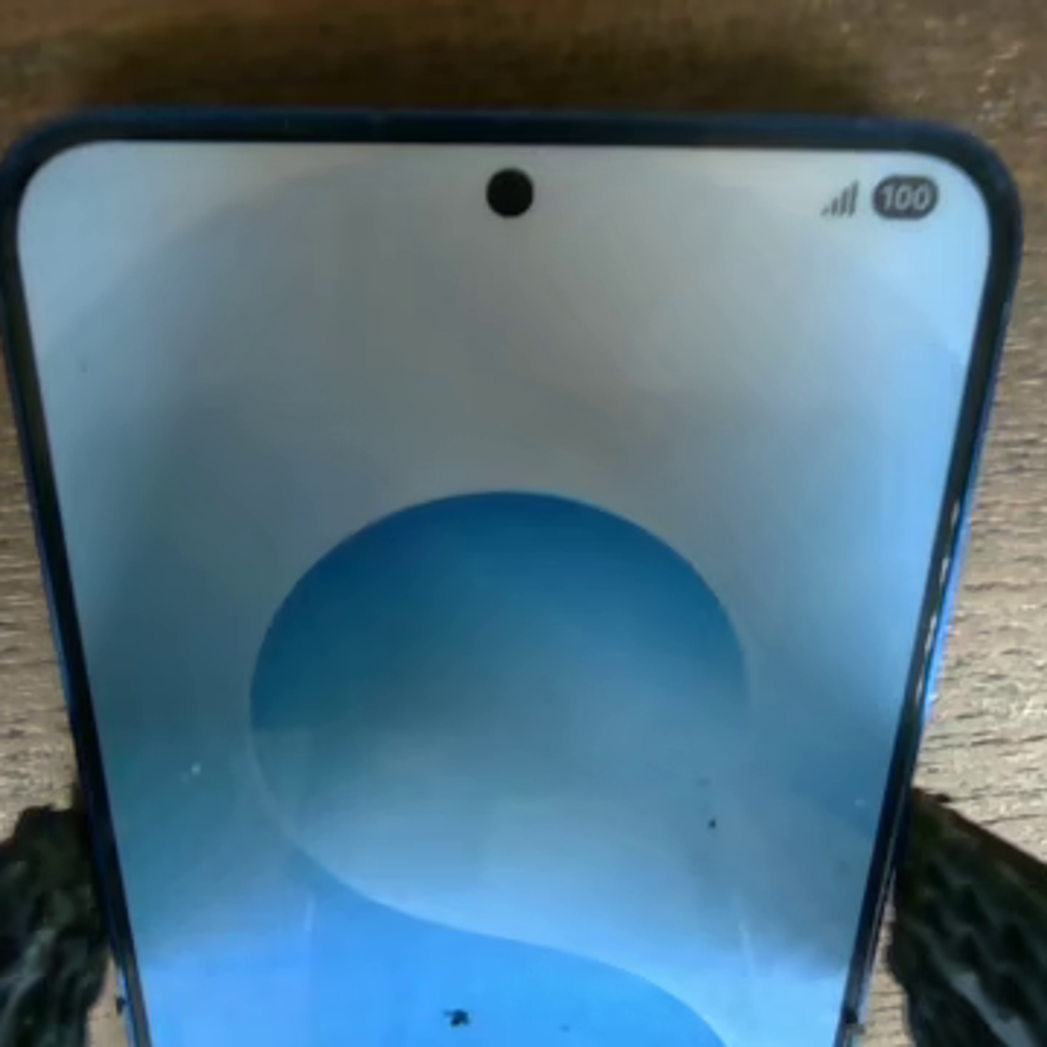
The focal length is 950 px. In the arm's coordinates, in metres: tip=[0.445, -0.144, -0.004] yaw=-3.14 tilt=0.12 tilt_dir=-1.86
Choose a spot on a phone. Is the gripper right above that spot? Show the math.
Phone: pixel (501, 388)
Spot straight below the gripper: (498, 858)
Gap right in the picture: about 0.000 m
Gap up in the picture: about 0.049 m
Picture right, in the arm's axes = (cos(yaw), sin(yaw)) = (cos(-3.14), sin(-3.14)) = (-1.000, -0.002)
Picture up, in the arm's axes = (-sin(yaw), cos(yaw)) = (0.002, -1.000)
Move = gap right * picture right + gap up * picture up = 0.000 * (-1.000, -0.002) + 0.049 * (0.002, -1.000) = (0.000, -0.049) m
New position = tip + move = (0.445, -0.144) + (0.000, -0.049) = (0.445, -0.193) m
Length of the move = sqrt(0.000^2 + (-0.049)^2) = 0.049 m
Lined up (within 0.02 m)? 0.049 >= 0.02, so no
